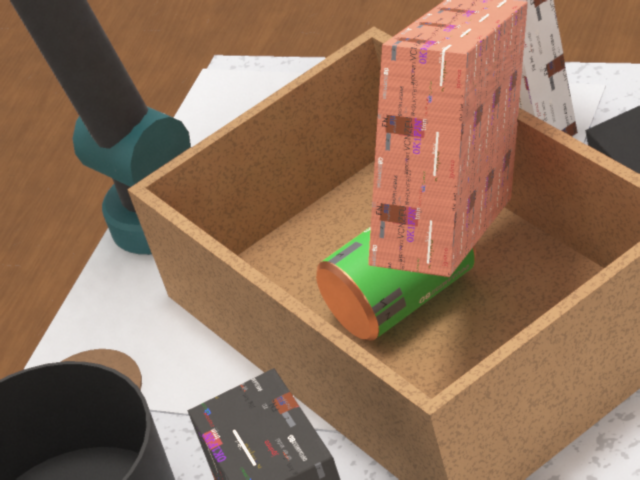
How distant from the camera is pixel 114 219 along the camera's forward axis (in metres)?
1.73

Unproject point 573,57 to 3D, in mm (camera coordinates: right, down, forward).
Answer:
(353, -254, 2820)

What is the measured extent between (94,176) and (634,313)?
1.52 meters

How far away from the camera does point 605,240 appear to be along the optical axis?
1571 mm

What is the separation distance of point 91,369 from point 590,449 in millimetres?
375

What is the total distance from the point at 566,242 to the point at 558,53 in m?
0.16

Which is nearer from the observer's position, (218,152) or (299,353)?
(299,353)

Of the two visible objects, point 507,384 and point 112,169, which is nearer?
point 507,384

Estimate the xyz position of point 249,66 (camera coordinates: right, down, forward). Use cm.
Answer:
(-6.7, -16.5, 192.2)

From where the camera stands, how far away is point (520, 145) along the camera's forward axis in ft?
5.23

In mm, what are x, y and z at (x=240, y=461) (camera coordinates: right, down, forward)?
(-52, 145, 1321)

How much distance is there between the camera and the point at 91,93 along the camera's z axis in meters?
1.63

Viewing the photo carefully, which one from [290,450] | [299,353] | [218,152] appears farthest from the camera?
[218,152]

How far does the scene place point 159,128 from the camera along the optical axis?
1.68 m

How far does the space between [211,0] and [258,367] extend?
1603 mm

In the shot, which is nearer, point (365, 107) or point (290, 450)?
point (290, 450)

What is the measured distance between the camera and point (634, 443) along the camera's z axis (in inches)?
57.65

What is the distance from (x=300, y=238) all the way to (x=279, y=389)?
0.36 metres

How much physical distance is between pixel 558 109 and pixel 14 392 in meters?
0.52

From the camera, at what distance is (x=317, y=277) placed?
159.4 centimetres

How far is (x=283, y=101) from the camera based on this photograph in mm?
1669

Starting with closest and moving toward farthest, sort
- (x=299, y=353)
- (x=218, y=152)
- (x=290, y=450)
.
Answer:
(x=290, y=450) < (x=299, y=353) < (x=218, y=152)

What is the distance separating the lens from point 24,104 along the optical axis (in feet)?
9.97
